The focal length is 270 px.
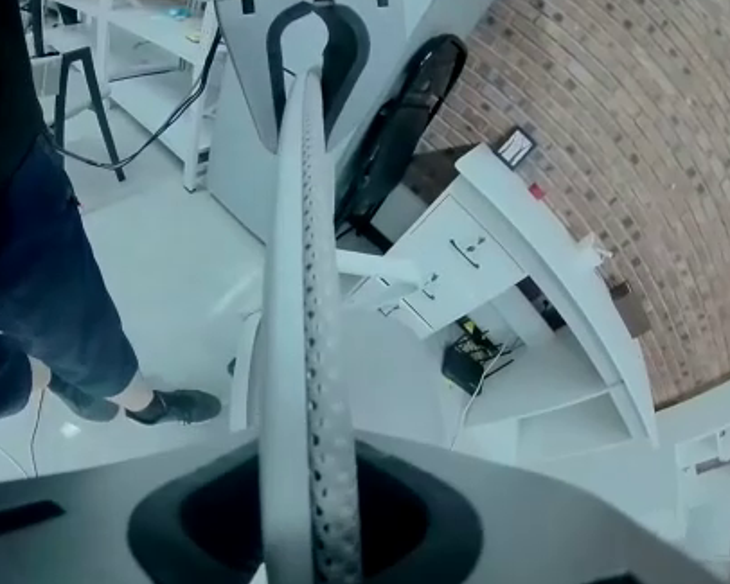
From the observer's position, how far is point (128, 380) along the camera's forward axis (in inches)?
14.68

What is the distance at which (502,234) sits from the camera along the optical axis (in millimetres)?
696

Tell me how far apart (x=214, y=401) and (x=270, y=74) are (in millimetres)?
823

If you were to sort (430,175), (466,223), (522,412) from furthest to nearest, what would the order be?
(430,175) → (522,412) → (466,223)

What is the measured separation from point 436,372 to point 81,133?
2151mm

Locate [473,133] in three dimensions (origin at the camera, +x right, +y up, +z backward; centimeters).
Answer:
(46.3, 63.8, -102.0)

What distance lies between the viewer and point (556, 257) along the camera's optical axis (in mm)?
706

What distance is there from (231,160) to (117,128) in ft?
2.783

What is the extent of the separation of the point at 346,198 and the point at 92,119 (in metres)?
1.500

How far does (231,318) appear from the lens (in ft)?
2.847

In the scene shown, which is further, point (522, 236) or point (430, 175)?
point (430, 175)

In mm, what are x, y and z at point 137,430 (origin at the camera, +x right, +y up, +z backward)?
(-622, -399, -543)

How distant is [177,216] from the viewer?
3.042 ft

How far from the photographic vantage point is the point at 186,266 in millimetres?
858

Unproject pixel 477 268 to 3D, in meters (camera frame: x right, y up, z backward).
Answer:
(0.325, 0.067, -0.779)

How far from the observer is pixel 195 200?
100.7 centimetres

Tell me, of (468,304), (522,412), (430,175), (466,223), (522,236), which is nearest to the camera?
(522,236)

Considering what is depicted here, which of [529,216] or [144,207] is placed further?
[144,207]

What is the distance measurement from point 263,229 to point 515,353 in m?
1.337

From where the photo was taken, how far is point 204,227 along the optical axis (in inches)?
38.39

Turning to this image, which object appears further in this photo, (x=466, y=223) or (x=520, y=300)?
(x=520, y=300)

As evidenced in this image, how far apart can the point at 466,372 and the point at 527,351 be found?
31.6 centimetres

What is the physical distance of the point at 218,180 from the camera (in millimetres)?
963
